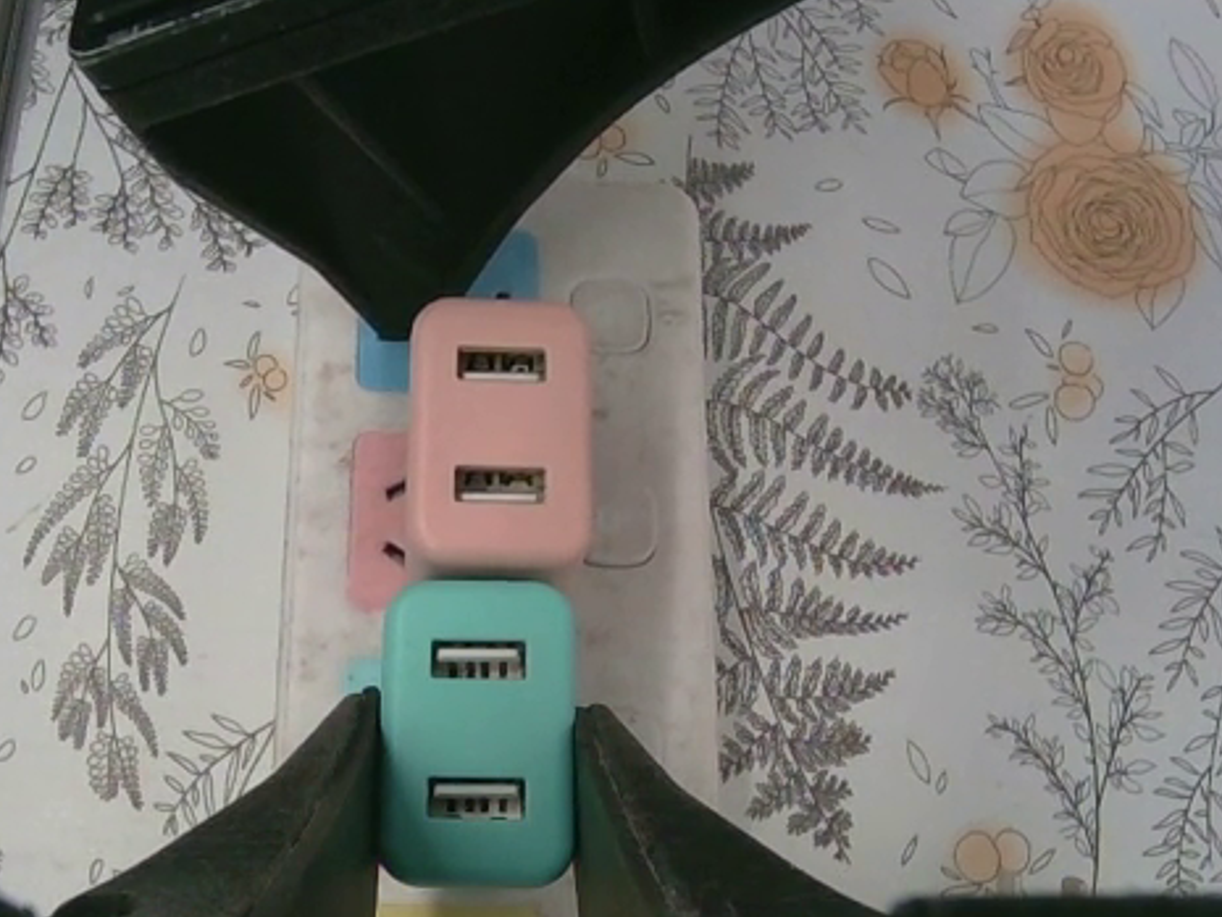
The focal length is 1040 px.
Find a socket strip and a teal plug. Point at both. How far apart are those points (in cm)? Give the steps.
Socket strip: pixel (618, 243), depth ≈ 20.1 cm
Teal plug: pixel (476, 650), depth ≈ 13.6 cm
Gap in the image plane ≈ 8.0 cm
Depth gap = 20.1 − 13.6 = 6.5 cm
Distance = √(gap in the image plane² + depth gap²) = √(8.0² + 6.5²) = 10.3 cm
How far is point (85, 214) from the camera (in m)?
0.23
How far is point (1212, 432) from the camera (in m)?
0.23
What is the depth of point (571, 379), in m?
0.14
